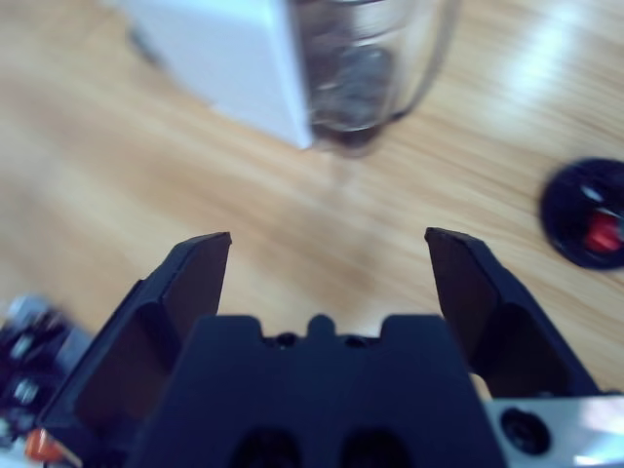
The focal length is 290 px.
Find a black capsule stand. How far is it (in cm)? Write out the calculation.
Location: (585, 209)
Endpoints: (582, 160), (582, 266)
Apparent size = 266 - 160 = 106 px
Actual size: about 10.1 cm
Distance = focal length * actual size / apparent size = 290 * 10.1 / 106 = 27.6 cm
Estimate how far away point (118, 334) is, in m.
0.065
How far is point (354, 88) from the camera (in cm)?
20.4
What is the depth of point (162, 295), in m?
0.075
